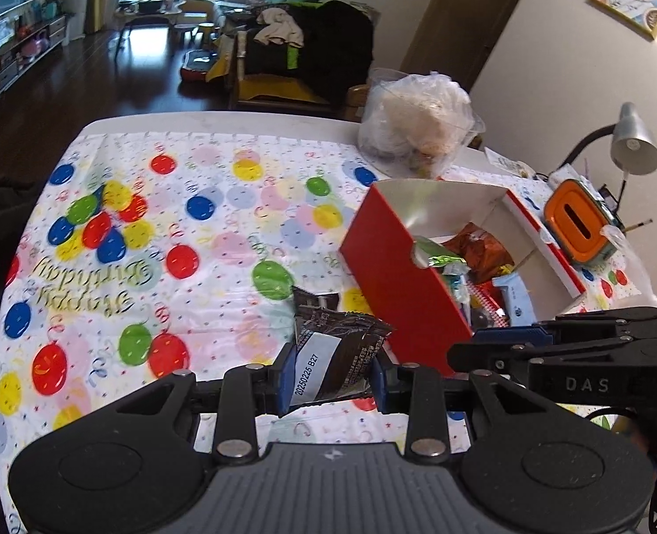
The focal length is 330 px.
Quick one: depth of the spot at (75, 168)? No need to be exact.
approximately 365 mm
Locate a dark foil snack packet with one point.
(336, 353)
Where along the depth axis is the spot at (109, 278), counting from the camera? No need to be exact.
approximately 292 mm
